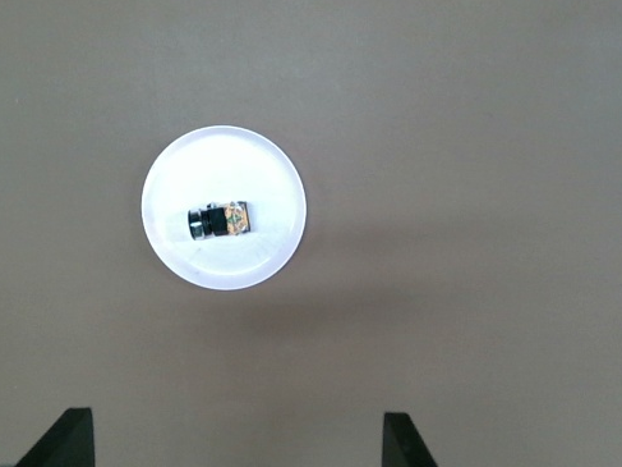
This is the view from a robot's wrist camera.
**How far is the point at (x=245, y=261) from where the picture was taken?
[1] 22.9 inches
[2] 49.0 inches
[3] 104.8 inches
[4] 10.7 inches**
1

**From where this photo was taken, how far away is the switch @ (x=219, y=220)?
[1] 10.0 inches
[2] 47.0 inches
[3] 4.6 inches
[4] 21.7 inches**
4

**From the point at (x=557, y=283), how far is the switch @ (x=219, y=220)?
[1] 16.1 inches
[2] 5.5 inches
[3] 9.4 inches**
1

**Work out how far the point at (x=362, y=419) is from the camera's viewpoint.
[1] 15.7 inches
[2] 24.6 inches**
2

